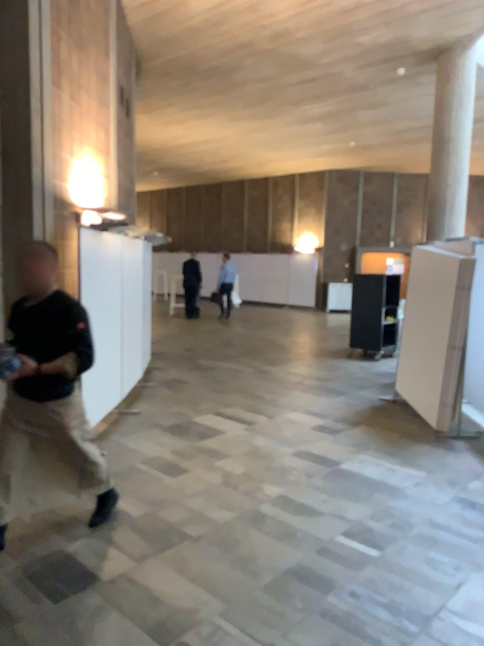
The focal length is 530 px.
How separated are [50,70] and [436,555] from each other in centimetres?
443

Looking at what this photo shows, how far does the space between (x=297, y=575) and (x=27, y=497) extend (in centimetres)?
157

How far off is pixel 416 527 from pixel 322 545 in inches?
26.6

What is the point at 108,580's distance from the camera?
111 inches

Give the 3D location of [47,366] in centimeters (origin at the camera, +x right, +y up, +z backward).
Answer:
(-104, -24, -285)

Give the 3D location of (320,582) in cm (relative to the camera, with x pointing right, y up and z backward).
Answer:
(41, -140, -284)

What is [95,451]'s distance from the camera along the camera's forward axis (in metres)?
3.36

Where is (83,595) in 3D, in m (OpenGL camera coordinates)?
(-0.80, -1.38, -2.68)

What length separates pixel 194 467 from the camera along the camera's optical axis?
170 inches

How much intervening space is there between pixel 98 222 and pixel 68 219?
26cm

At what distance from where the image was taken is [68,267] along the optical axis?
479 centimetres

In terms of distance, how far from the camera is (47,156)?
171 inches

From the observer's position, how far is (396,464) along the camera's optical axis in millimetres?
4445

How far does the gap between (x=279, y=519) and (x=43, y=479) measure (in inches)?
59.5

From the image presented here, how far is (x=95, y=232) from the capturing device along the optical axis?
4965 millimetres

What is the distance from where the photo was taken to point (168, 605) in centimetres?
263

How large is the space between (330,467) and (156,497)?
1.47 meters

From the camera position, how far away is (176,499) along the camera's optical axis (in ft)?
12.3
